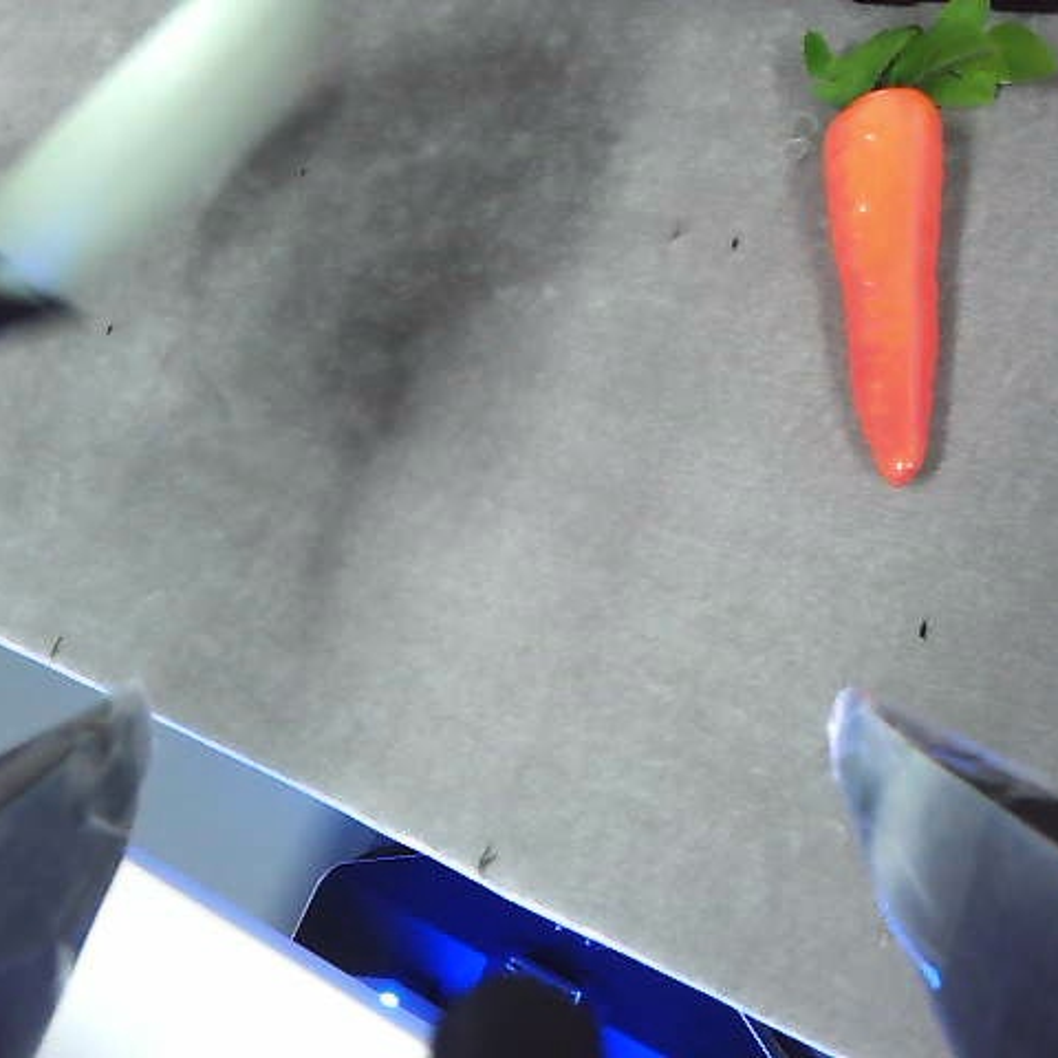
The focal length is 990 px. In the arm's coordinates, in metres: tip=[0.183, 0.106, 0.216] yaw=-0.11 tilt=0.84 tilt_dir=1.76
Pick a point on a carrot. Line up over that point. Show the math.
Carrot: pixel (891, 82)
Spot straight below the gripper: (696, 864)
Offset right in the picture ≈ 0.092 m
Offset up in the picture ≈ 0.259 m
Picture right, in the arm's axes = (cos(yaw), sin(yaw)) = (cos(-0.11), sin(-0.11)) = (0.994, -0.110)
Picture up, in the arm's axes = (-sin(yaw), cos(yaw)) = (0.110, 0.994)
Move = offset right * picture right + offset up * picture up = 0.092 * (0.994, -0.110) + 0.259 * (0.110, 0.994) = (0.120, 0.247) m
Goal = tip + move = (0.183, 0.106) + (0.120, 0.247) = (0.303, 0.353) m
Distance to move = sqrt(0.120^2 + 0.247^2) = 0.275 m
Lined up before moving (within 0.02 m)? 0.275 >= 0.02, so no
